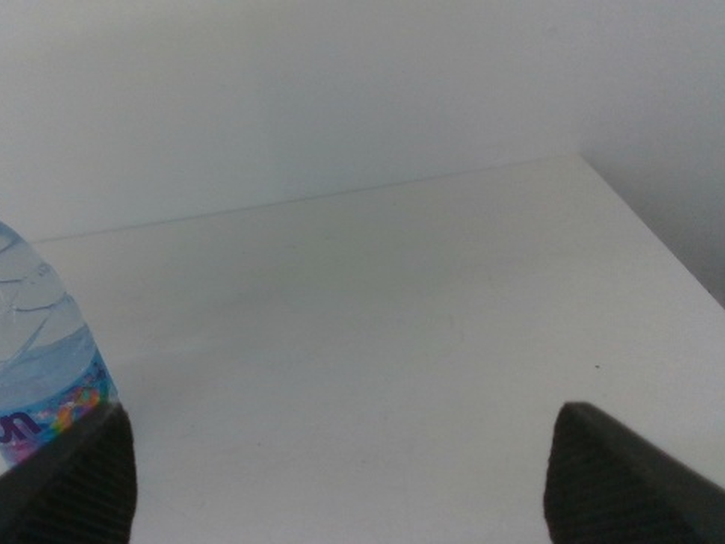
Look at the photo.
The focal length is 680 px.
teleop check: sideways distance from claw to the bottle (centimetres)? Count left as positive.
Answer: 13.9
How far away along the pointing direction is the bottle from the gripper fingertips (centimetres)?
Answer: 19.0
